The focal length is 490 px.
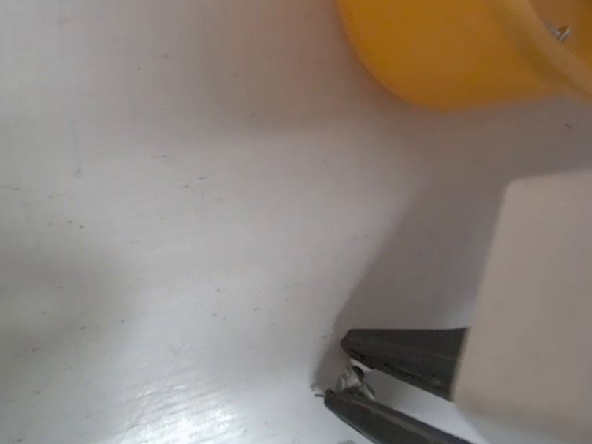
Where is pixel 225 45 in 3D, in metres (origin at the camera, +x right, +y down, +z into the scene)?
(-0.022, -0.050, 0.145)

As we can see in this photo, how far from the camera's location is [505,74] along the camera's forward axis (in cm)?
12.7

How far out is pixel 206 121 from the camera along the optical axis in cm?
14.3

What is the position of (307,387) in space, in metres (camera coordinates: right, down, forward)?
(0.002, 0.050, 0.164)

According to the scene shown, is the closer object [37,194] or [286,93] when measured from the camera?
[37,194]

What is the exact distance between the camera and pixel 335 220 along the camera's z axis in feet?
0.546

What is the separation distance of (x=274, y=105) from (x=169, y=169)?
0.127 ft

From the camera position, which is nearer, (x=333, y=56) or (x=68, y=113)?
(x=68, y=113)

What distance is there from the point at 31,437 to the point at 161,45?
0.352 ft

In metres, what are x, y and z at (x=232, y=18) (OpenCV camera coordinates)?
(-0.020, -0.058, 0.146)

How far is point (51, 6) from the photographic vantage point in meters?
0.120

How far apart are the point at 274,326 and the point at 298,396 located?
2.3cm

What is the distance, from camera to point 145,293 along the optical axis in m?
0.136

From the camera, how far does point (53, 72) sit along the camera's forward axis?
12.1 centimetres

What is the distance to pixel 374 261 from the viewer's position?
175 millimetres

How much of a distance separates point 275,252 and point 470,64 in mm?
71

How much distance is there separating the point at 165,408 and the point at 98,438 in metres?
0.020

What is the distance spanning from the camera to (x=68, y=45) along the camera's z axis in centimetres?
12.3

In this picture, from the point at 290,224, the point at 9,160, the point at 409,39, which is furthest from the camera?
the point at 290,224

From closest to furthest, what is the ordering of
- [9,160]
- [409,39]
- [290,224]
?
[9,160] < [409,39] < [290,224]

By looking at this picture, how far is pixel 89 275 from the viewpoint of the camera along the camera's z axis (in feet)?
0.419

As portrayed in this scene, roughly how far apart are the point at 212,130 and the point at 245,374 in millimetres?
70
